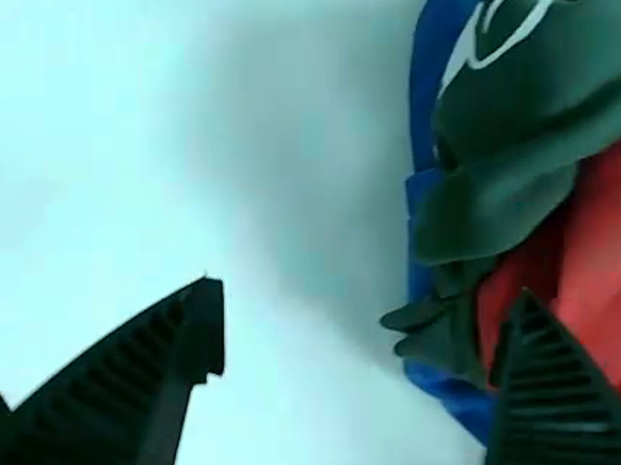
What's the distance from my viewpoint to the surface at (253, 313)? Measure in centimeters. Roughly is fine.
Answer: approximately 29 centimeters
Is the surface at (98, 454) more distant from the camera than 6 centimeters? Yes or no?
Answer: yes
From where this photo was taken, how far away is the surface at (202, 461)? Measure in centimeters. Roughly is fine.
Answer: approximately 29 centimeters
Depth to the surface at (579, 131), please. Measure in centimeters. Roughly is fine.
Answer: approximately 16 centimeters
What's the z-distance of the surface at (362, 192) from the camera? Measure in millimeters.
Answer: approximately 283 millimeters
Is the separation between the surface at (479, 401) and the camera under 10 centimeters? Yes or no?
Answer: no
